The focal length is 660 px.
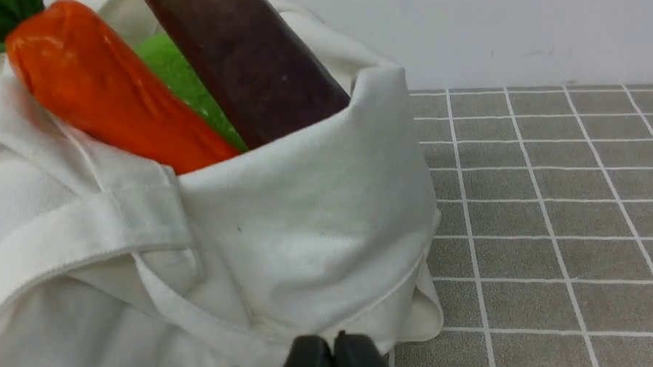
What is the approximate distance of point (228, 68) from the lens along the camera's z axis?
9.97 inches

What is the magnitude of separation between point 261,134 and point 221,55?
0.03 meters

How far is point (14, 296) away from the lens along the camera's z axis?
20.1cm

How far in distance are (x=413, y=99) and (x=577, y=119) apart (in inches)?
5.52

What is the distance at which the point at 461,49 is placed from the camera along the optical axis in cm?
59.2

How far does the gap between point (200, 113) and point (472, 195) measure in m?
0.25

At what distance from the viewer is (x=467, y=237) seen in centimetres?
43.3

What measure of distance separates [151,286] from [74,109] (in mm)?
76

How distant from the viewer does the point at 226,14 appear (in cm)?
25.1

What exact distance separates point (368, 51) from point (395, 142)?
53 mm

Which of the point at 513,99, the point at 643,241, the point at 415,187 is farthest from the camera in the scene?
the point at 513,99

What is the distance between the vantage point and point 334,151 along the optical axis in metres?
0.25

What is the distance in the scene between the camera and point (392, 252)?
0.28 metres

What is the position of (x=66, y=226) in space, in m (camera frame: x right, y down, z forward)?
(-0.086, 0.014, 0.216)

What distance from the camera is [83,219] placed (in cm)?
21.9

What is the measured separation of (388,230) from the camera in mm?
273

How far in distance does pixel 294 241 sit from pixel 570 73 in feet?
1.40

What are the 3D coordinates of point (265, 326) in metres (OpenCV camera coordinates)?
(-0.026, 0.060, 0.276)

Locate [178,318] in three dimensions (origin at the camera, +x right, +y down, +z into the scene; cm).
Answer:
(-5.2, 4.8, 23.1)

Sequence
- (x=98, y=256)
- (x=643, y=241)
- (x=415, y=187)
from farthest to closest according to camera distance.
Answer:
(x=643, y=241) > (x=415, y=187) > (x=98, y=256)

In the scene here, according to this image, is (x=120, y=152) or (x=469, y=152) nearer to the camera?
(x=120, y=152)

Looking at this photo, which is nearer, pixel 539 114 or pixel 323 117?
pixel 323 117

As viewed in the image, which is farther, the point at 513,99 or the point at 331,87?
the point at 513,99
